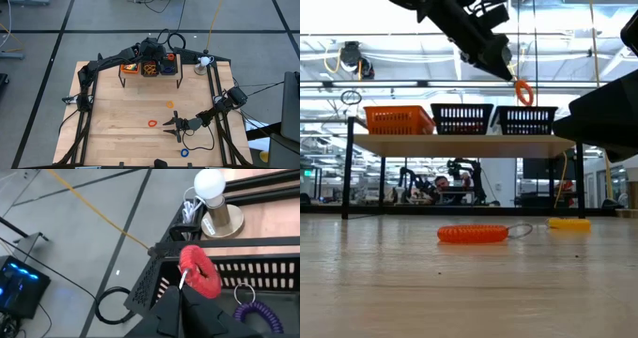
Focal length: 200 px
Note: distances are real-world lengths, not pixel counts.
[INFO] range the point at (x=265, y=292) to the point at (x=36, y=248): 308 cm
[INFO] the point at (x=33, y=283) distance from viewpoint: 209 cm
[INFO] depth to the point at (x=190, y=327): 8 cm
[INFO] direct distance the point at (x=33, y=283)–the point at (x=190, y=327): 236 cm
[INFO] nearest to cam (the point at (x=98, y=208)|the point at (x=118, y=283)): The point at (x=118, y=283)
